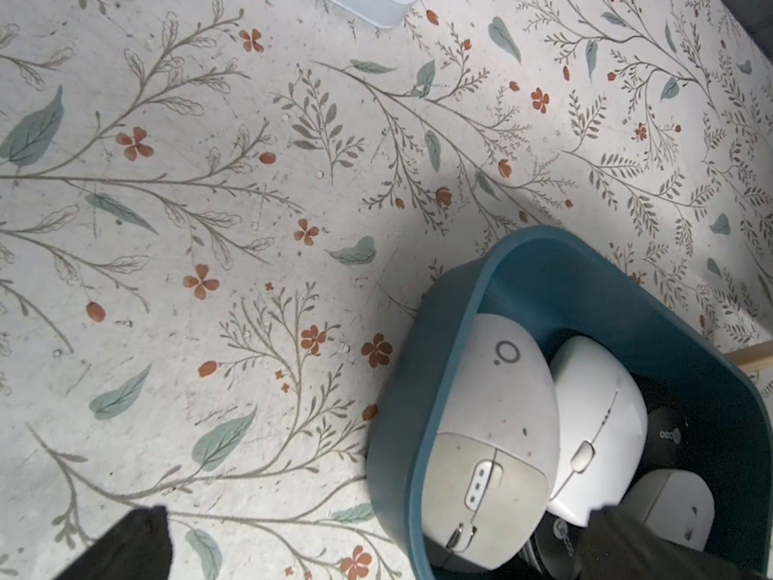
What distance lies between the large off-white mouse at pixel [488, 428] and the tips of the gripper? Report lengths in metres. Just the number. 0.103
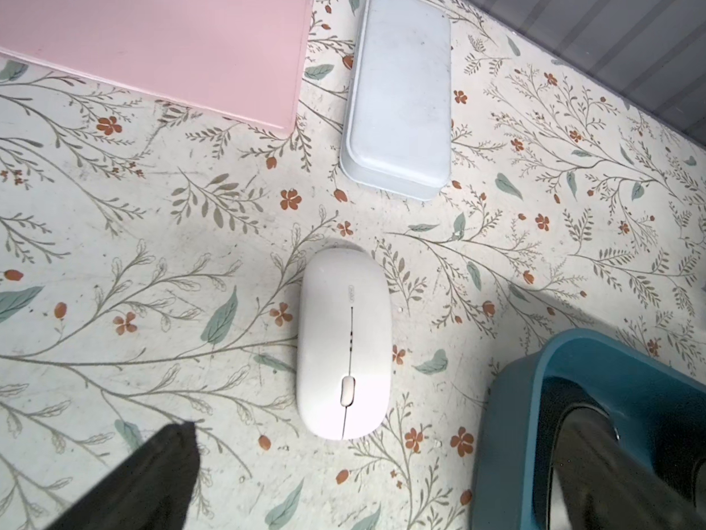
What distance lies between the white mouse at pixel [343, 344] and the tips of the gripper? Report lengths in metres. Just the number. 0.134
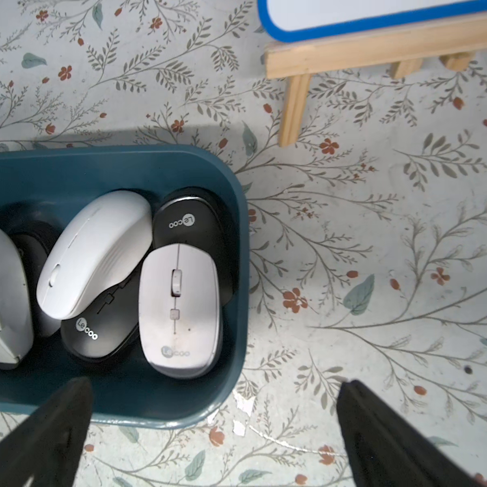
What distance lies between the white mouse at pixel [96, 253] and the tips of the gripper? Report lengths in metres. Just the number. 0.138
